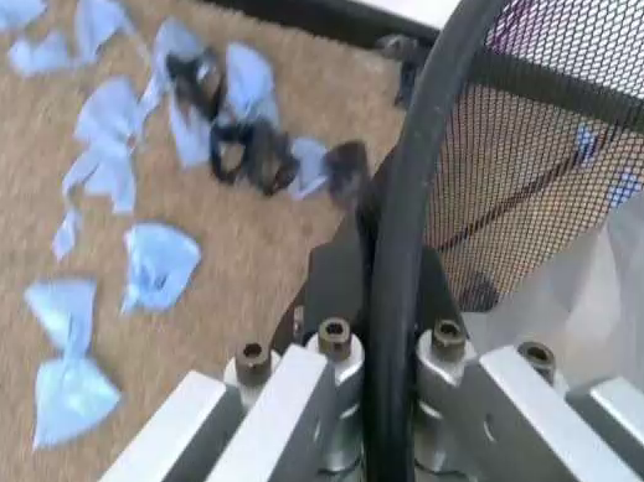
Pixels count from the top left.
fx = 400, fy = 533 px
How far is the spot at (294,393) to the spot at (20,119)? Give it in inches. My estimate is 14.6 inches.
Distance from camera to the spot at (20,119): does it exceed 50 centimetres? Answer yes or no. no
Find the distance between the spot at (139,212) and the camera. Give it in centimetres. About 35.8 centimetres.
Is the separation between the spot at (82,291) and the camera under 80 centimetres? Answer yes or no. yes
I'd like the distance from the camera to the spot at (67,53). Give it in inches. 13.8 inches or so.
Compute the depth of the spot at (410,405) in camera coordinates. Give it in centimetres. The camera is 9.0 centimetres from the spot at (410,405).
